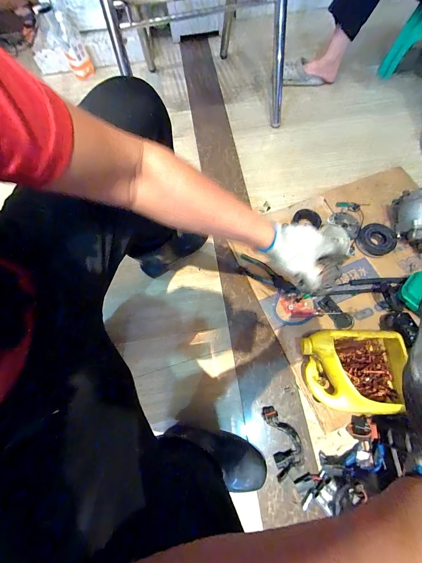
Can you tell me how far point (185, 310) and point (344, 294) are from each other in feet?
1.538

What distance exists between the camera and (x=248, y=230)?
37.5 cm

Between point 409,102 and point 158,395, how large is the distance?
5.111 ft

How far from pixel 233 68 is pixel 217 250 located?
101.8cm

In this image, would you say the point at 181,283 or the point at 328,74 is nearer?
the point at 181,283

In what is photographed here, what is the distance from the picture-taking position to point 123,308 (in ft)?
2.409

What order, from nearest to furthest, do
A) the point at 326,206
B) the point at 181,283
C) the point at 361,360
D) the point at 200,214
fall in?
the point at 200,214, the point at 361,360, the point at 181,283, the point at 326,206

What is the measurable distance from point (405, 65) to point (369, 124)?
0.480 m

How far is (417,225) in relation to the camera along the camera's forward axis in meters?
0.696

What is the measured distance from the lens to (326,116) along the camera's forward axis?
1042mm

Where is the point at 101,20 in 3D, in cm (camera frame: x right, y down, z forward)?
(-50.3, -120.3, 112.9)

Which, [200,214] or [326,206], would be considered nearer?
[200,214]

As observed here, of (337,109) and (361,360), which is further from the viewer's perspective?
(337,109)

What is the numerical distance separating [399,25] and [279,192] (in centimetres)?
127.0

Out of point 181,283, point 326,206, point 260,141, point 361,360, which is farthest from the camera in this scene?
point 260,141

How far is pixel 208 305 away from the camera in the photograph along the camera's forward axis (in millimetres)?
733

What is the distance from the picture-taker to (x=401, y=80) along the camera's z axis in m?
1.161

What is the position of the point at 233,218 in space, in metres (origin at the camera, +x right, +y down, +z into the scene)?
(0.034, -0.095, 0.370)

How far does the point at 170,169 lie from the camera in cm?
31.7

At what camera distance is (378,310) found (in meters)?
0.686

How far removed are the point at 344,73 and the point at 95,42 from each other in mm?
1172

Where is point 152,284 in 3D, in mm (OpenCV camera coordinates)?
(-183, 10, 768)

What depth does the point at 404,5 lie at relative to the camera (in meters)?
1.178
